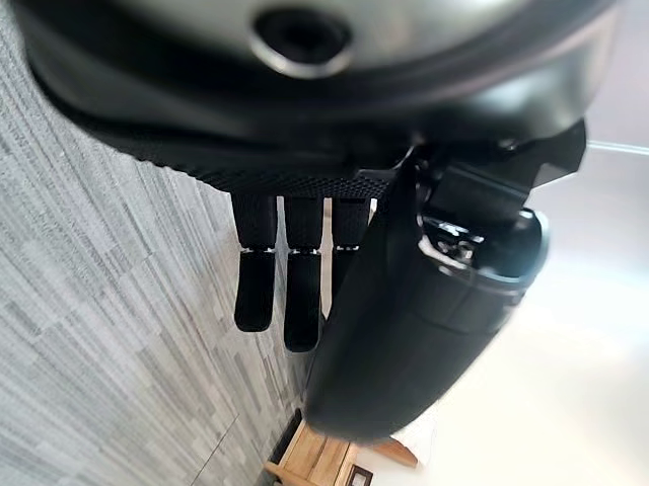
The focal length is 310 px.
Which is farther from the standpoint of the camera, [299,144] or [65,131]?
[65,131]

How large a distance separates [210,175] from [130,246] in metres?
0.806

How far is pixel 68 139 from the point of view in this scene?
57.1 centimetres

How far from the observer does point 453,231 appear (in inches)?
2.50

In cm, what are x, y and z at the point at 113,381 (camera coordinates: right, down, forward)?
(-57.9, 32.3, 78.9)

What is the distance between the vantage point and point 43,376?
24.86 inches

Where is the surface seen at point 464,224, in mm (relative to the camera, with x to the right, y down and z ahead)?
(27, -7, 65)

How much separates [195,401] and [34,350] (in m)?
0.620

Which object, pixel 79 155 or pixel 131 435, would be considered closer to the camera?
pixel 79 155

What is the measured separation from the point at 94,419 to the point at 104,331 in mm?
238

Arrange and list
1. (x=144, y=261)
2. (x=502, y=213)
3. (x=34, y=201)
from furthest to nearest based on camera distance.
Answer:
(x=144, y=261) > (x=34, y=201) > (x=502, y=213)

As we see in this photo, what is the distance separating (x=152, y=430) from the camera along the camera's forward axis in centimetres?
95.4

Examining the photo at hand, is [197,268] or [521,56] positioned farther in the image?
[197,268]

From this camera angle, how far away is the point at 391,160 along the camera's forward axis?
68 mm

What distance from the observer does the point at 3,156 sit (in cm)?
48.9

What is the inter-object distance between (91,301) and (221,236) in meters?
0.421

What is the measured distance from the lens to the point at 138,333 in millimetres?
825

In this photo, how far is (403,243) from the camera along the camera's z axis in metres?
0.062

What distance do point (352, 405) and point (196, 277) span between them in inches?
39.75

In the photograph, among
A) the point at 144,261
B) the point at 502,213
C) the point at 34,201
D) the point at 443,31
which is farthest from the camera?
the point at 144,261

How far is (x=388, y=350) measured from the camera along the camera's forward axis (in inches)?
2.69

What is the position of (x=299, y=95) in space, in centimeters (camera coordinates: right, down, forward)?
(-0.6, -2.4, 4.7)

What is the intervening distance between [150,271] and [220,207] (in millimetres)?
298
